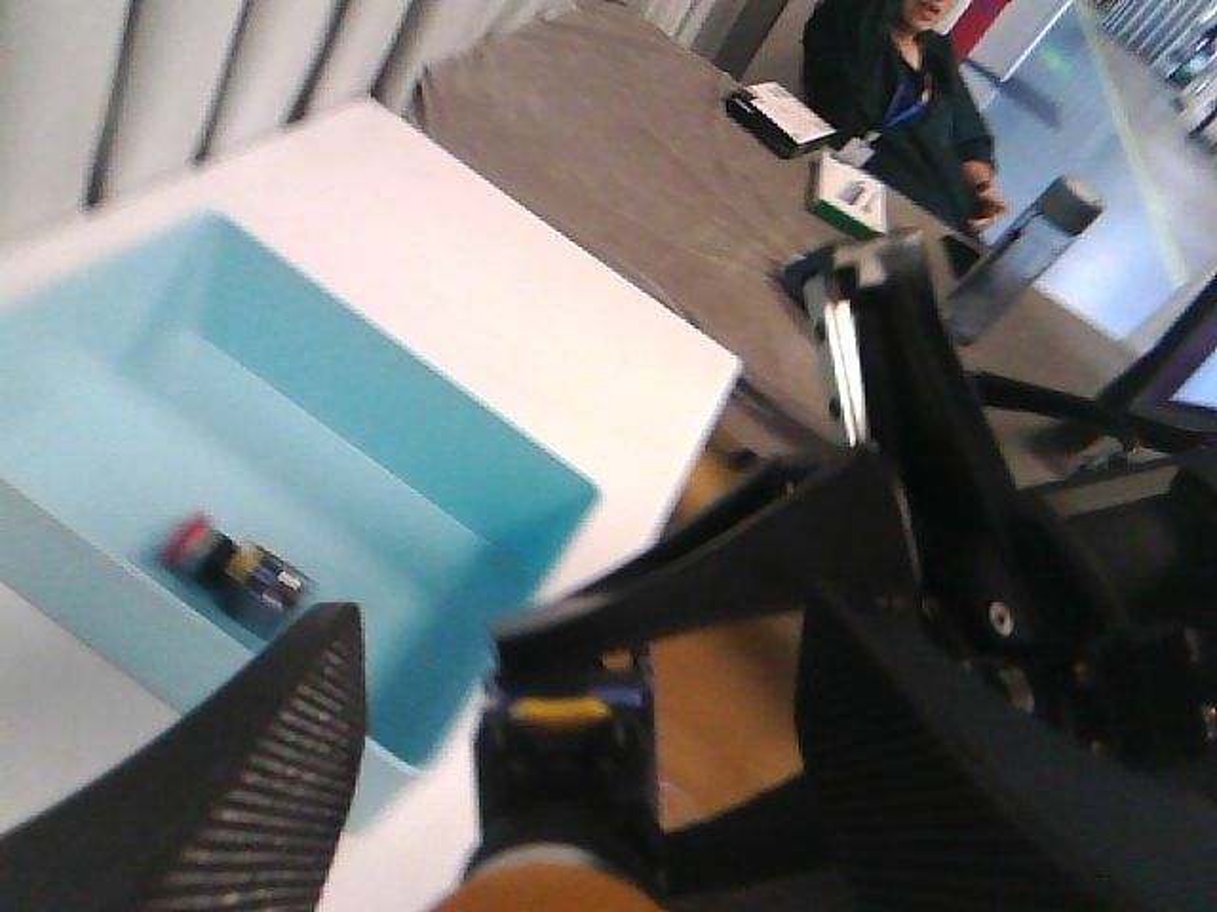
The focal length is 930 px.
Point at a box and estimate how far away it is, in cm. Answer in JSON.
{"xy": [183, 379], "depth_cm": 63.6}
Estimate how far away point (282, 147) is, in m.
0.85
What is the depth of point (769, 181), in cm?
137.7
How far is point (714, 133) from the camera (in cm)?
139.2
